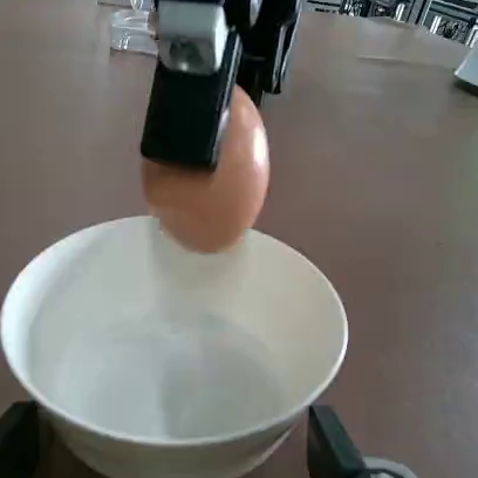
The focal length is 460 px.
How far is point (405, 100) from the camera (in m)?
0.619
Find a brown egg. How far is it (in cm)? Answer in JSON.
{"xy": [205, 209], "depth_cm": 16.0}
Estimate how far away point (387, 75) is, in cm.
72.3
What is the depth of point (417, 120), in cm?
55.1
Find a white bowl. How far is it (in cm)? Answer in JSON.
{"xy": [175, 361], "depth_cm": 18.9}
